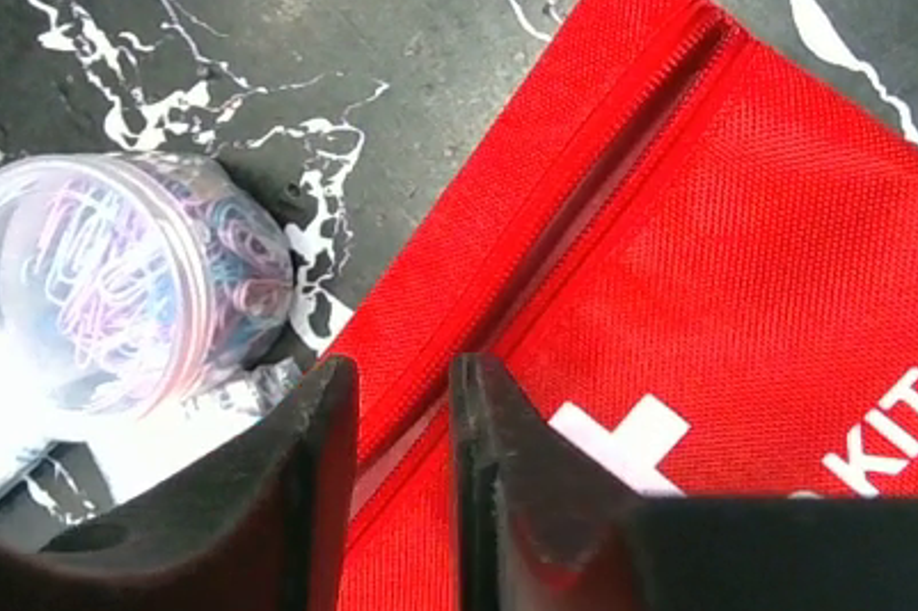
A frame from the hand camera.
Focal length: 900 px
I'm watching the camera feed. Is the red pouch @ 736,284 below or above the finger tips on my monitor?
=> Above
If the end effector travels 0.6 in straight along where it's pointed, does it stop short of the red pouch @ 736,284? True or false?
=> True
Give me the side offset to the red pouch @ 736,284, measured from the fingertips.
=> 70 mm right
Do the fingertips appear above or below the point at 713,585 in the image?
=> Above
